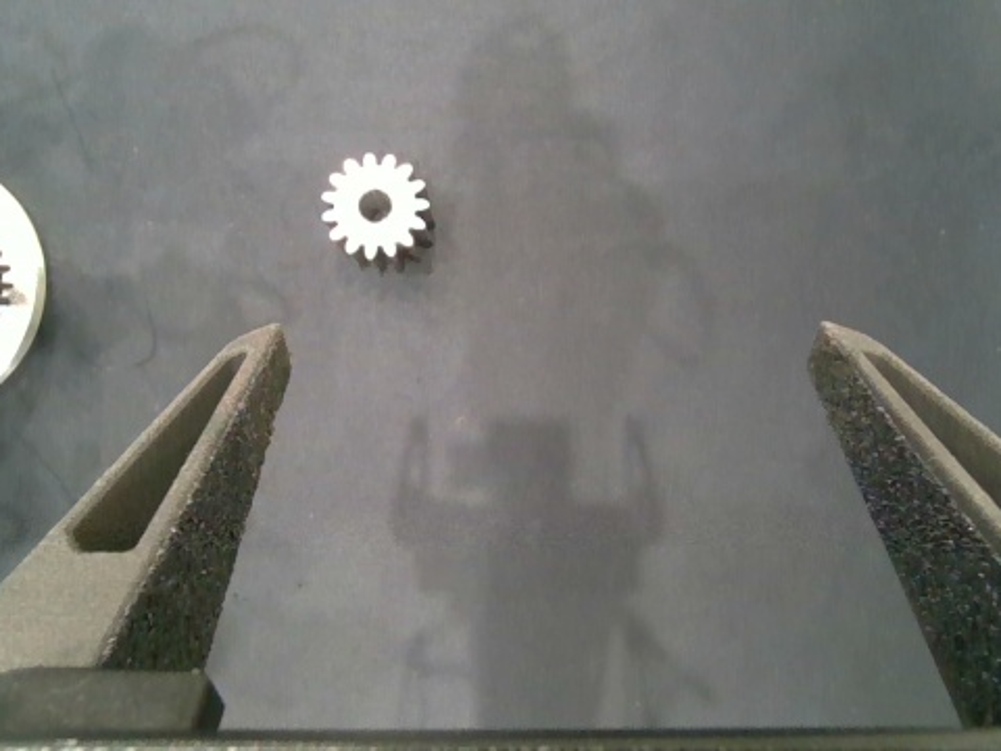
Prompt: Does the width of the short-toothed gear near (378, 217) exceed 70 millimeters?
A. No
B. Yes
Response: A. No

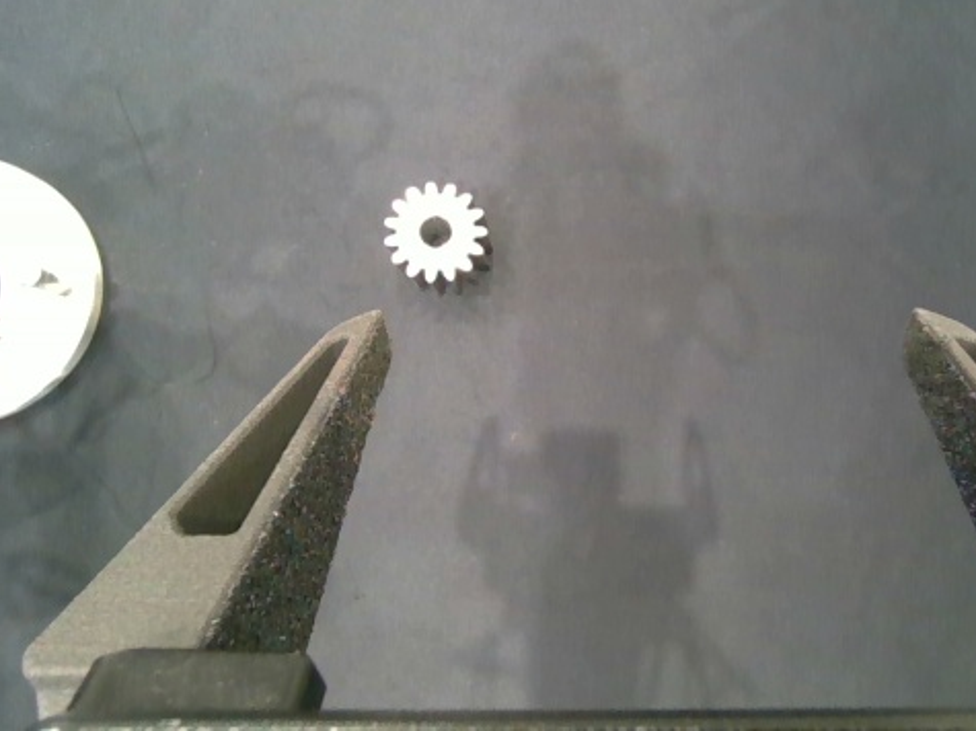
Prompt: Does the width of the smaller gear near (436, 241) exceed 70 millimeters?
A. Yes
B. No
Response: B. No

